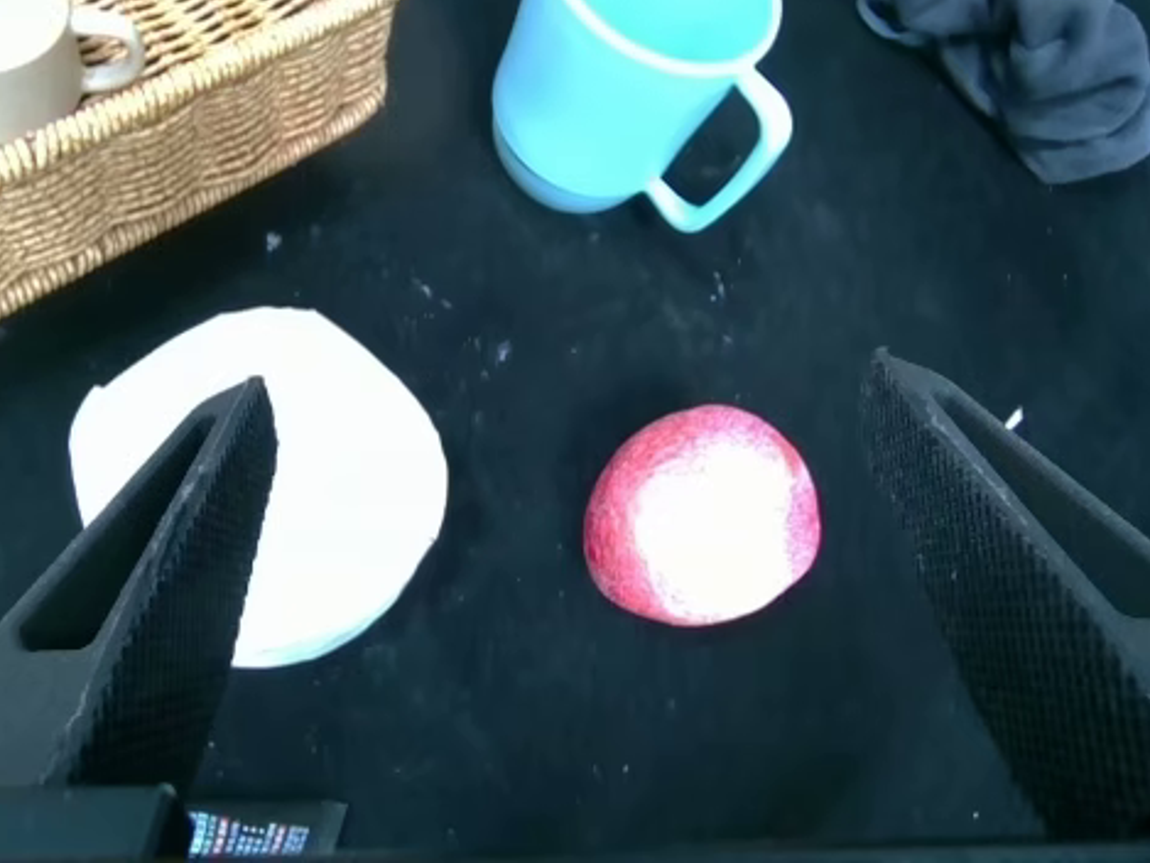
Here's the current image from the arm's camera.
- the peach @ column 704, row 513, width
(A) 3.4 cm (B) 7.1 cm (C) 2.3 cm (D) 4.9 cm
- (B) 7.1 cm
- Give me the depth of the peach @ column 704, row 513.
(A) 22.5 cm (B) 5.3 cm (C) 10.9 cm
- (A) 22.5 cm
